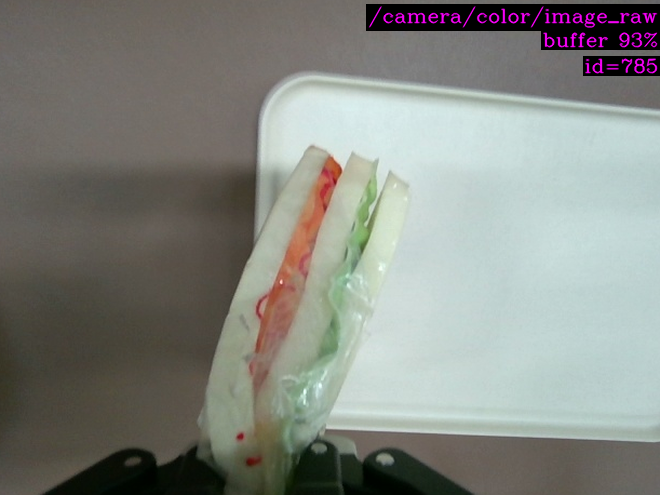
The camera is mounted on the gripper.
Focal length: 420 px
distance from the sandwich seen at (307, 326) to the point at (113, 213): 233 millimetres
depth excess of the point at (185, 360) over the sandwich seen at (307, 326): 204 millimetres
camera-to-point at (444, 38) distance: 282 millimetres
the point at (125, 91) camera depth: 284 millimetres
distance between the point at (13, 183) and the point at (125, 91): 104 millimetres
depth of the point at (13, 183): 296 millimetres
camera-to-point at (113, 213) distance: 304 millimetres
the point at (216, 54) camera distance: 280 millimetres
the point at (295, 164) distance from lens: 297 millimetres
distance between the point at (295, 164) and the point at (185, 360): 179 millimetres
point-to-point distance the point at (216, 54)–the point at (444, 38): 153 millimetres
